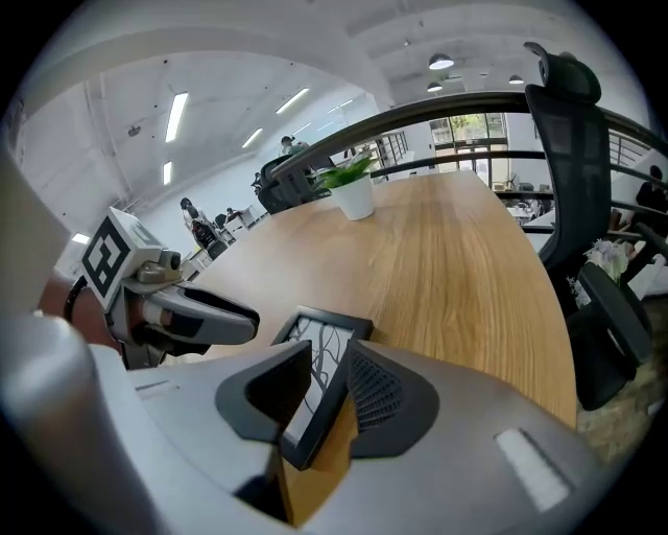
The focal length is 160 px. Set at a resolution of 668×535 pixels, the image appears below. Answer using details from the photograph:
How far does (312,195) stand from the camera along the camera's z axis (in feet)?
3.120

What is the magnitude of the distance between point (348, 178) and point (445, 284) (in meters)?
0.299

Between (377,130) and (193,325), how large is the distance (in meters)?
0.802

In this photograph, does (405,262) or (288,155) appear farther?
(288,155)

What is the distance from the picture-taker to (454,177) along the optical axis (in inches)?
15.18

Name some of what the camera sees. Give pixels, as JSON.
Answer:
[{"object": "black office chair", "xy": [575, 157]}]

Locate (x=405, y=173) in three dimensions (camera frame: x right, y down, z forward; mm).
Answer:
(1923, -2379, 3561)

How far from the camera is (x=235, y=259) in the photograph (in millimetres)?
616

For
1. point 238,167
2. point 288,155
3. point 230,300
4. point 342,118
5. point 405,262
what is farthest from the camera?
point 238,167

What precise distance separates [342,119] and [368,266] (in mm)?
5850

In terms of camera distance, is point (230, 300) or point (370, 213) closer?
point (230, 300)

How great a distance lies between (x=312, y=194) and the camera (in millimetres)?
946

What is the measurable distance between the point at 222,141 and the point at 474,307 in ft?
23.407

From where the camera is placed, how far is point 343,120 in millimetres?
3916

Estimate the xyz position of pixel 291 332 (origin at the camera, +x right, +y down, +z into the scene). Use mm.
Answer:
(-53, 89, 195)

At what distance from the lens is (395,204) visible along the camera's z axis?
0.387 m

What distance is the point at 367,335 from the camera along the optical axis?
0.154 metres

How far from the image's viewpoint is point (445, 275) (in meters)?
0.174
